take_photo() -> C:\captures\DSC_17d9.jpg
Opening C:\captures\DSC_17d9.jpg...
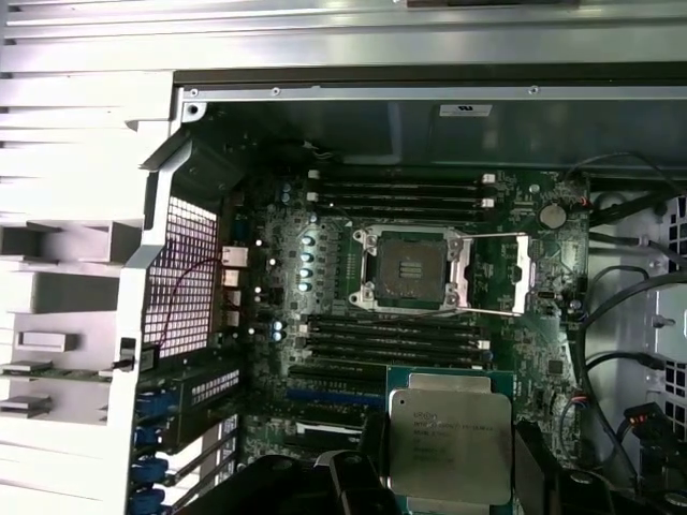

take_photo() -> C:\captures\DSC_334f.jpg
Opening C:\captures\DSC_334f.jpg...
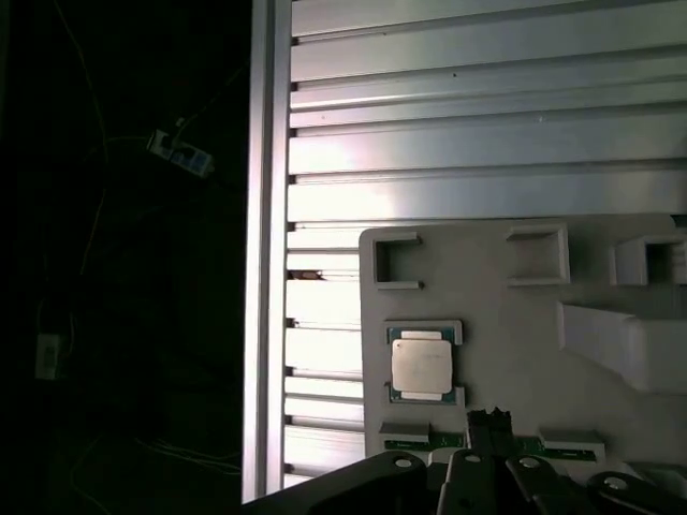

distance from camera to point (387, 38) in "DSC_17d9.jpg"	16 in
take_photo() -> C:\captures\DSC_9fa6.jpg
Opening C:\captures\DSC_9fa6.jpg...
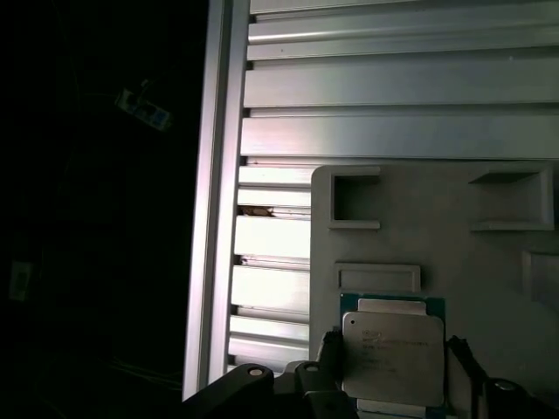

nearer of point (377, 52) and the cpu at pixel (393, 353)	the cpu at pixel (393, 353)
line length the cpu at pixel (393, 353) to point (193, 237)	7 in
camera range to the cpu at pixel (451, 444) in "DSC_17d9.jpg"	6 in
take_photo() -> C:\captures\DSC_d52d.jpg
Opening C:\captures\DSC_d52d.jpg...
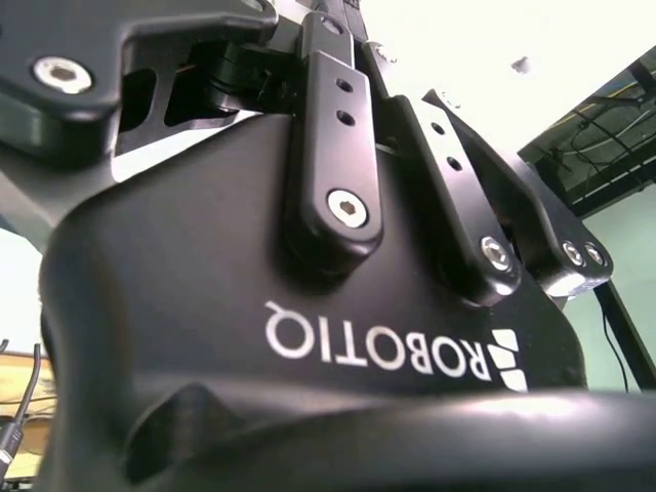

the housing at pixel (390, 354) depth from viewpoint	3 in
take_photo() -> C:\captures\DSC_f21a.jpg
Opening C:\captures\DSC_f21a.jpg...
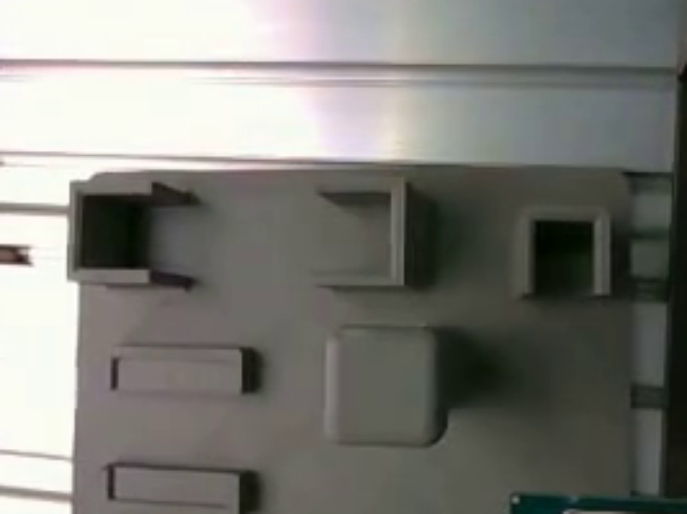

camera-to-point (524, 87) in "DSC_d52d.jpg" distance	7 in
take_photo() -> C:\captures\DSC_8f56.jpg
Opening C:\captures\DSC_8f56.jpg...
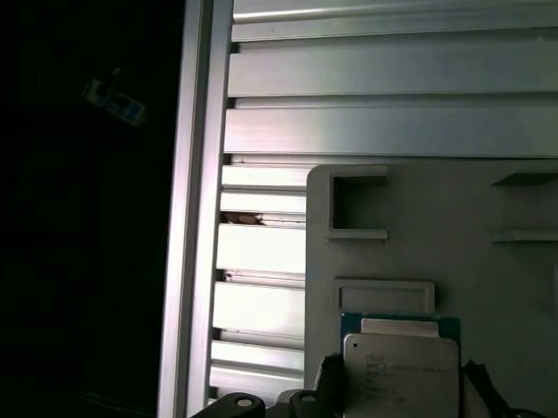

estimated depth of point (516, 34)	9 in
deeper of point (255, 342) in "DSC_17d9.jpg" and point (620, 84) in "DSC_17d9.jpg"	point (255, 342) in "DSC_17d9.jpg"
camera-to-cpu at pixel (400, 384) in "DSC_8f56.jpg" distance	6 in
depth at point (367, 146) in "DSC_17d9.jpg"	13 in
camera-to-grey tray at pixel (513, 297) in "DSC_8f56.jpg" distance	8 in
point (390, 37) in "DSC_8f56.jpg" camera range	10 in
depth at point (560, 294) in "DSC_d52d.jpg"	4 in
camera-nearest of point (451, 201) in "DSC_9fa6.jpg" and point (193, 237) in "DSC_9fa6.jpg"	point (451, 201) in "DSC_9fa6.jpg"
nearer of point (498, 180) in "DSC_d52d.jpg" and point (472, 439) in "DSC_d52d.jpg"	point (472, 439) in "DSC_d52d.jpg"
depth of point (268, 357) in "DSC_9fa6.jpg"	10 in
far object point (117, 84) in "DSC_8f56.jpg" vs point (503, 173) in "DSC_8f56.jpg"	point (117, 84) in "DSC_8f56.jpg"
